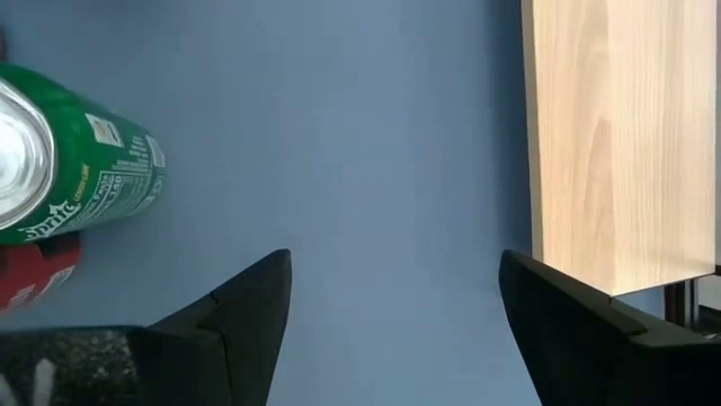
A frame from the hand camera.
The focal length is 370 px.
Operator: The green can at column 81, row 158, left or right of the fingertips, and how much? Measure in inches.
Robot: left 4.4
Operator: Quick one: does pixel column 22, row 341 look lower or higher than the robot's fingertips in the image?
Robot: lower
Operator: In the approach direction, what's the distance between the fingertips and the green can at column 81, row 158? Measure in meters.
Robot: 0.030
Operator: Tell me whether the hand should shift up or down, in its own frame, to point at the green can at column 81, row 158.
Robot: up
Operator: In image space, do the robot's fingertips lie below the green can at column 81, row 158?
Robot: yes
